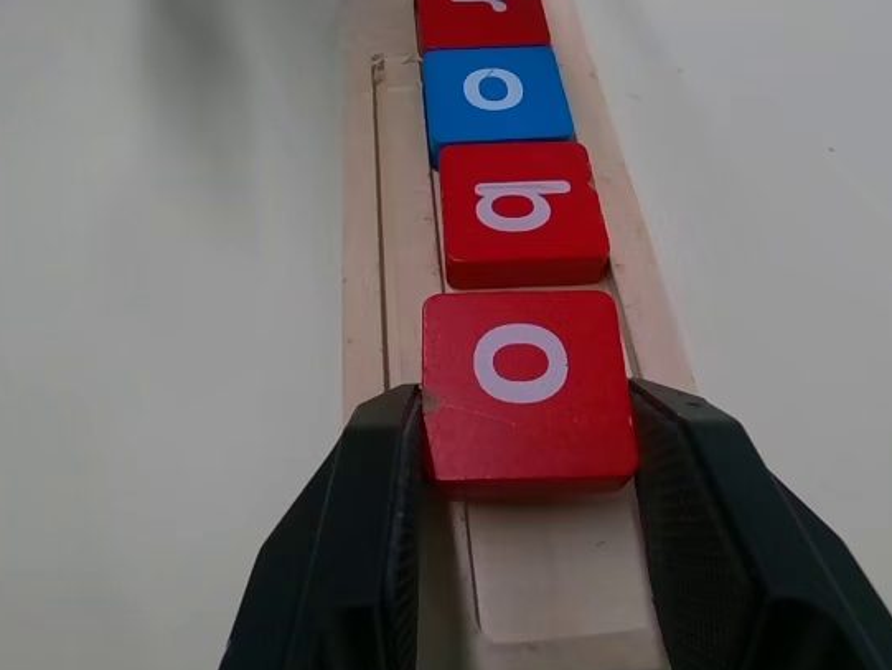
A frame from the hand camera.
Is the width of the red block at (x=526, y=401) over 7 cm? (yes/no) Answer: no
Look at the red block at (x=526, y=401). Is the red tile at (x=483, y=9) farther from the camera than that, or closer? Answer: farther
to bring the blue block at (x=487, y=94) to the wooden tray at (x=535, y=591), closer to camera or farther from camera? Answer: closer
From what you can see on screen, is the wooden tray at (x=535, y=591) up or down from the blue block at (x=487, y=94)? Answer: down
To be placed on the red block at (x=526, y=401), does the blue block at (x=487, y=94) have to go down or up in the frame? Answer: down
